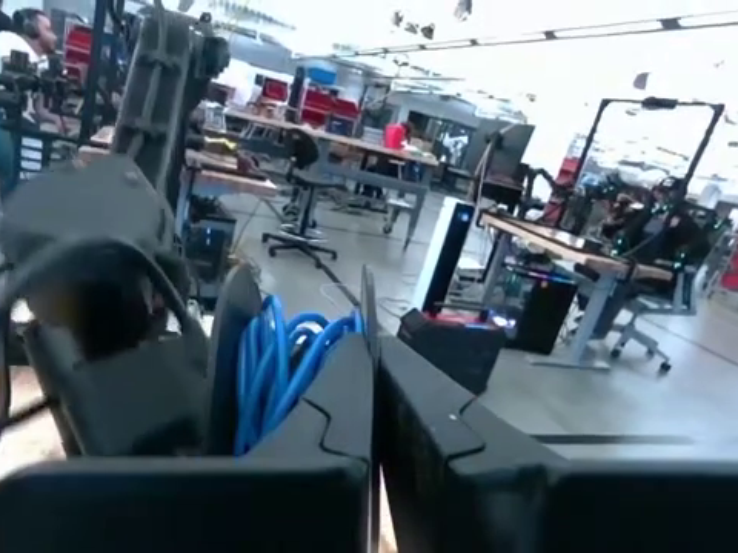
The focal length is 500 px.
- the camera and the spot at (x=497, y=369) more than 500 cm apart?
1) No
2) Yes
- 1)
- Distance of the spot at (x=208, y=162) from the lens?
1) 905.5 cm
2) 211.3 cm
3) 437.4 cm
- 2)
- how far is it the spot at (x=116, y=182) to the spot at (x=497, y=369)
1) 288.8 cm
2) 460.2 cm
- 1)
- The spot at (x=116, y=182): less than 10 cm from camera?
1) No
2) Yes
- 1)
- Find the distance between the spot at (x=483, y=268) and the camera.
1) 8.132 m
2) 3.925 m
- 2)
